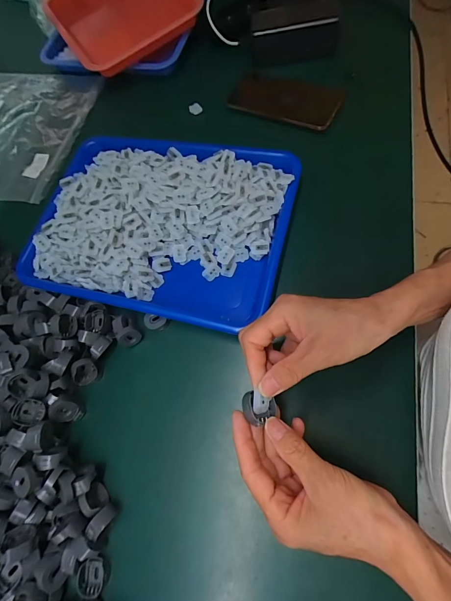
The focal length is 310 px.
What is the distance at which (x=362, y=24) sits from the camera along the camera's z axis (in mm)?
456

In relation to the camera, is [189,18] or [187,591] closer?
[187,591]

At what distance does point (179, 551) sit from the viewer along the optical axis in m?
0.285

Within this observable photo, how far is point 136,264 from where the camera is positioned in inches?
15.07

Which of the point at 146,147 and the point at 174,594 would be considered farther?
the point at 146,147

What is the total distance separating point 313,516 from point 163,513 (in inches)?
6.41

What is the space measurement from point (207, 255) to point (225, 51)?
383 mm

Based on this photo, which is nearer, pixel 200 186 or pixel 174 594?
pixel 174 594

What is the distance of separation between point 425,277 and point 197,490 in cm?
28.5

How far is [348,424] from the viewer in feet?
1.027

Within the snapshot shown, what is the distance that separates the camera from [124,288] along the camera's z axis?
1.245ft

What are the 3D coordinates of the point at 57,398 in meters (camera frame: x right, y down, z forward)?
(-0.179, 0.105, 0.329)

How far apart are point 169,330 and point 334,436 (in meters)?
0.208

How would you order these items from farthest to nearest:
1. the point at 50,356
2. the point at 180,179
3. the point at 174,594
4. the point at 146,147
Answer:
1. the point at 146,147
2. the point at 180,179
3. the point at 50,356
4. the point at 174,594

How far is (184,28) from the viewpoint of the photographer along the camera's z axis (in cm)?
49.6

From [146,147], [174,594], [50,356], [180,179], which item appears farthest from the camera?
[146,147]

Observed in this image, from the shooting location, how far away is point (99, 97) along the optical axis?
0.540 metres

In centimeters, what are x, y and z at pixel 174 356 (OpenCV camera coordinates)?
(-5.9, 6.4, 35.3)

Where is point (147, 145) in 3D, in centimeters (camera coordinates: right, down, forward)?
(-11.3, -22.3, 44.6)

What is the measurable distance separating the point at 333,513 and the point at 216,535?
0.451ft

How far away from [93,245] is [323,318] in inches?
11.51

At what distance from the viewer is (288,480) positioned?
0.251 metres

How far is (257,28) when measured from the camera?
45.3 cm
